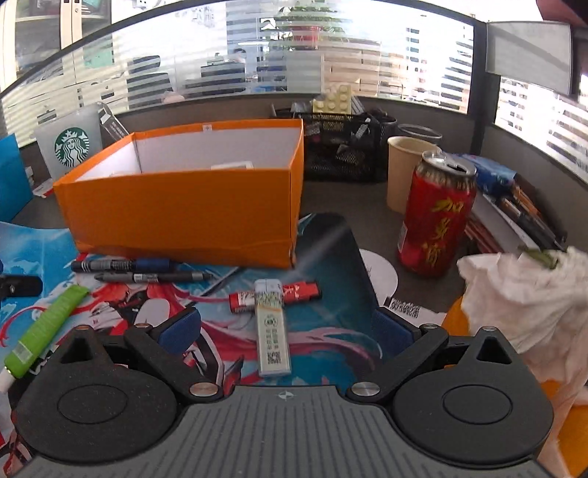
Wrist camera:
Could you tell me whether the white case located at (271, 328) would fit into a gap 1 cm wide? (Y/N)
N.
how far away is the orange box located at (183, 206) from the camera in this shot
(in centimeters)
It's roughly 23.4 cm from the lens.
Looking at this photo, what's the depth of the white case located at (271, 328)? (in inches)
7.8 in from the camera.
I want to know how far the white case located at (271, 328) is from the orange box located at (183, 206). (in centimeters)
Approximately 13.1 cm.
